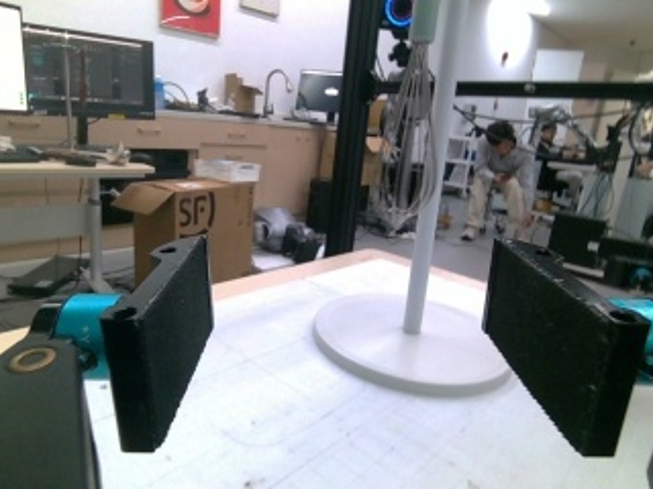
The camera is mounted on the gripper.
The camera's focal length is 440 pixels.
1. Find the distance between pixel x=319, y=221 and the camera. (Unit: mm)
Maybe 3574 mm.
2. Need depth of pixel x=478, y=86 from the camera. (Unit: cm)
124.1 cm, roughly.
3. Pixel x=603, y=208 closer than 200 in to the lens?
yes
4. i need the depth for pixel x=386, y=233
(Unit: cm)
About 378.1 cm from the camera.
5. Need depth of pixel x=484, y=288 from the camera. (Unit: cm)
It's roughly 69.8 cm from the lens.
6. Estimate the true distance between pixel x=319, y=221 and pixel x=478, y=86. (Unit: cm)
Roughly 239.5 cm in a straight line.
